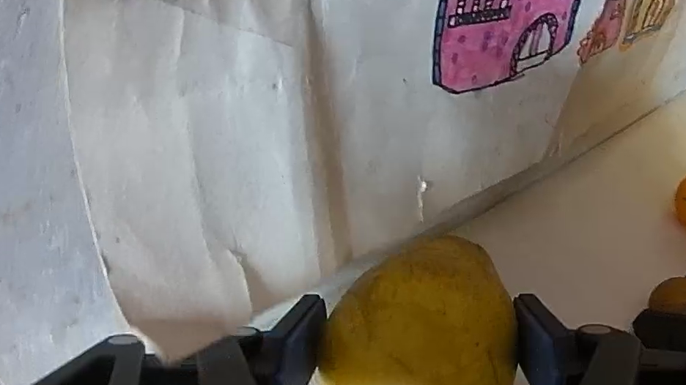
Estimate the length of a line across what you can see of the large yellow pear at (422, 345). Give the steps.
True span ≈ 4.7 cm
Opposite edges: (322, 345), (515, 345)
Span in the image = 515 − 322 = 193 px
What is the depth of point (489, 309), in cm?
12.7
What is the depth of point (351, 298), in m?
0.131
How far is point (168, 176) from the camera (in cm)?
9.8
